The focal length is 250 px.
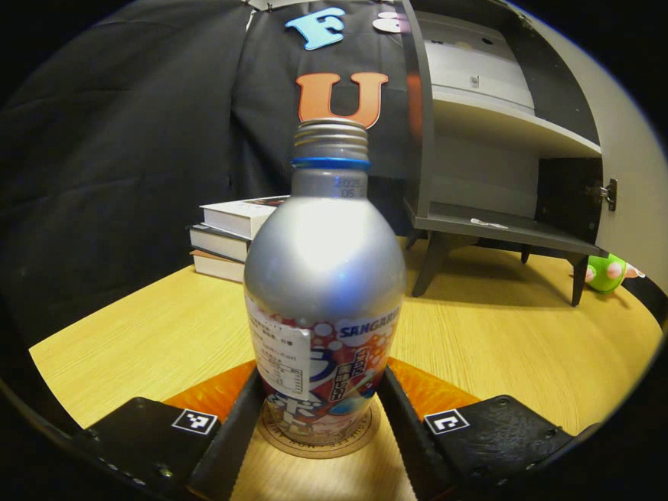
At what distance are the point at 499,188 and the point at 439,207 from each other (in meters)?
0.211

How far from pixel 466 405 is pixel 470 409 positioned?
0.041 ft

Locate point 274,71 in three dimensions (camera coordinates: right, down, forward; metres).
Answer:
(-0.208, -0.735, 0.637)

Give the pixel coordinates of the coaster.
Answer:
[318,444]

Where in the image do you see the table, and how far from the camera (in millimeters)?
[146,336], 202 millimeters

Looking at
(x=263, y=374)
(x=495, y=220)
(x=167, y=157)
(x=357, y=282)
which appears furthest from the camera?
(x=167, y=157)

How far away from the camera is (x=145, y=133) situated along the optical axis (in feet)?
1.597

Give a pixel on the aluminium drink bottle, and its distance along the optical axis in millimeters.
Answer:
(324, 282), 71 millimeters

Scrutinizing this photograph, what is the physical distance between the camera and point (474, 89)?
416 millimetres

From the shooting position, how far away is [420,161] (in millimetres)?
293

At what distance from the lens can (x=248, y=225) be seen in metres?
0.330

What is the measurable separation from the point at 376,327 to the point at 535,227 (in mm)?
468

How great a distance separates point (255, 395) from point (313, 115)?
2.657ft

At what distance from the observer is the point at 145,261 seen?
1.960 ft

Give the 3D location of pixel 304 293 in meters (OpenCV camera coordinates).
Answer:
(-0.009, 0.014, 0.071)

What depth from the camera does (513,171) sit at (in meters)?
0.431

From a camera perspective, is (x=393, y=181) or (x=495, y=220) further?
(x=393, y=181)

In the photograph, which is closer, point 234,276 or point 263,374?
point 263,374

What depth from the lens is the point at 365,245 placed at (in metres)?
0.078

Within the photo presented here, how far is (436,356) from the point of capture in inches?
8.47
